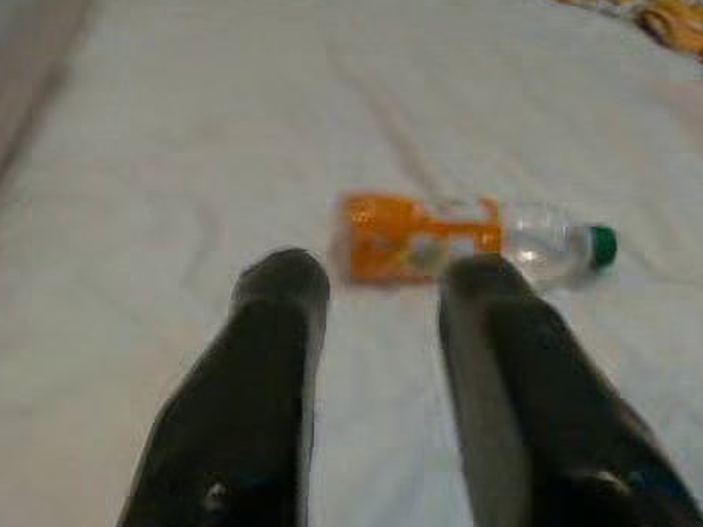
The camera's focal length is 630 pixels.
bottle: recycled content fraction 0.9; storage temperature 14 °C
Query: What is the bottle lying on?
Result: The bottle is lying on a pale, wrinkled cloth.
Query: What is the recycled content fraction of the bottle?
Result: 0.9
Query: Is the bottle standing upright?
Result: No, the bottle is lying on its side.
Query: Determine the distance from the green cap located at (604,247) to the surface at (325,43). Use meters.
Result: The distance is about 0.501 m.
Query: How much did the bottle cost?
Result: I can't tell the bottle's price from a photo.
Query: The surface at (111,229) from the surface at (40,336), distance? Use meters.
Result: 0.109 m or so.
